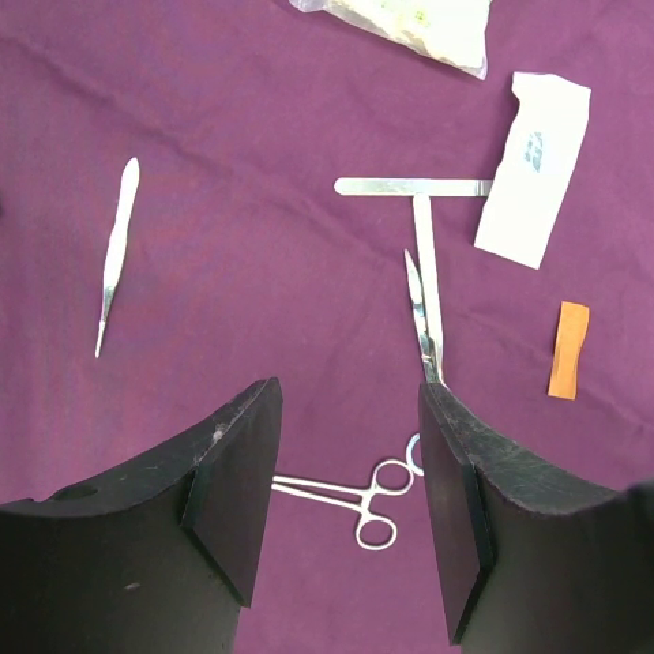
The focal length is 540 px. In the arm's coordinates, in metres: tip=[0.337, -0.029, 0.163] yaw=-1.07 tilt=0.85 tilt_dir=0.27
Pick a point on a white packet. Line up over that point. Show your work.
White packet: pixel (444, 30)
Going straight down, the gripper lands at: (290, 346)
Offset right in the picture: about 0.079 m
Offset up in the picture: about 0.164 m
Picture right, in the arm's axes = (cos(yaw), sin(yaw)) = (cos(-1.07), sin(-1.07)) = (0.480, -0.877)
Picture up, in the arm's axes = (-sin(yaw), cos(yaw)) = (0.877, 0.480)
Move = offset right * picture right + offset up * picture up = 0.079 * (0.480, -0.877) + 0.164 * (0.877, 0.480) = (0.182, 0.009) m
Goal = tip + move = (0.337, -0.029) + (0.182, 0.009) = (0.519, -0.020) m
Length of the move = sqrt(0.182^2 + 0.009^2) = 0.182 m
Lined up to begin with (within 0.02 m)? 0.182 >= 0.02, so no
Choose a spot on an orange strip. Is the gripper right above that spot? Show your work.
Orange strip: pixel (575, 314)
Going straight down, the gripper lands at: (290, 346)
Offset right in the picture: about 0.179 m
Offset up in the picture: about 0.015 m
Picture right, in the arm's axes = (cos(yaw), sin(yaw)) = (cos(-1.07), sin(-1.07)) = (0.480, -0.877)
Picture up, in the arm's axes = (-sin(yaw), cos(yaw)) = (0.877, 0.480)
Move = offset right * picture right + offset up * picture up = 0.179 * (0.480, -0.877) + 0.015 * (0.877, 0.480) = (0.099, -0.150) m
Goal = tip + move = (0.337, -0.029) + (0.099, -0.150) = (0.436, -0.179) m
Length of the move = sqrt(0.099^2 + (-0.150)^2) = 0.180 m
Lined up (within 0.02 m)? 0.180 >= 0.02, so no
